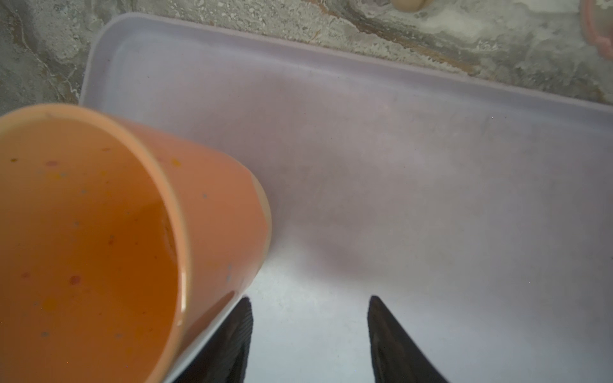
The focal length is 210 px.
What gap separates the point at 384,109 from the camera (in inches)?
5.47

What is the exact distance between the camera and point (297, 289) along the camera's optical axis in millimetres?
146

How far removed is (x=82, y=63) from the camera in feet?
0.562

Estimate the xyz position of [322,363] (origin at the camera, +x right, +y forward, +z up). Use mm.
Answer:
(10, 144, -110)

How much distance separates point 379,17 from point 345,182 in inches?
4.12

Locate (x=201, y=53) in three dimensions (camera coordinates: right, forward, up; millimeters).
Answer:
(-76, 154, 90)

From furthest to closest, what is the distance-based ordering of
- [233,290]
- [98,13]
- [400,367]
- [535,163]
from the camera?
[98,13], [535,163], [233,290], [400,367]

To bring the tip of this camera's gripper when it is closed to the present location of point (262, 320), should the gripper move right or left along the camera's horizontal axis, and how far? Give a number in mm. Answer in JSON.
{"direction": "left", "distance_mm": 31}

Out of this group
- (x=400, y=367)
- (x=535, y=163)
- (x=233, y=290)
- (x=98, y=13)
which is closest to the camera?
(x=400, y=367)

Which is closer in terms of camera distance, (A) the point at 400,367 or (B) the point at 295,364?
(A) the point at 400,367

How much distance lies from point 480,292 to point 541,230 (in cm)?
4.9

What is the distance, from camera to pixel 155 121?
0.160 m

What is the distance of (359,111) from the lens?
5.55 inches

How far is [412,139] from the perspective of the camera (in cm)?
13.7

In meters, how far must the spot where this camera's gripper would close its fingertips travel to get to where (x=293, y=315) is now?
0.060

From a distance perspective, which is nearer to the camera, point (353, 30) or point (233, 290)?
point (233, 290)

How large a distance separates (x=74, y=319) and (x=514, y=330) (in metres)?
0.225

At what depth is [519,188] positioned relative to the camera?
0.129 metres

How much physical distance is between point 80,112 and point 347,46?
0.143 meters

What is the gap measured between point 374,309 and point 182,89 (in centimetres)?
17.8

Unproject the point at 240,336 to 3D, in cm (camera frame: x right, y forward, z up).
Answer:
(-2.6, 8.3, -5.3)

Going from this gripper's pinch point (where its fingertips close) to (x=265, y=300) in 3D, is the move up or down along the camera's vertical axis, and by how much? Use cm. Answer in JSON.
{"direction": "down", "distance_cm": 2.2}

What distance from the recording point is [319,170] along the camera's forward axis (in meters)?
0.144

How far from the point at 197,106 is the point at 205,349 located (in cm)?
14.3

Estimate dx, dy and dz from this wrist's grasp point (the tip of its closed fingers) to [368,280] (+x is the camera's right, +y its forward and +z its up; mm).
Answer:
(40, 45, -5)

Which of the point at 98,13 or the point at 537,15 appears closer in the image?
the point at 537,15

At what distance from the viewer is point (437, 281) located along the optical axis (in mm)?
135
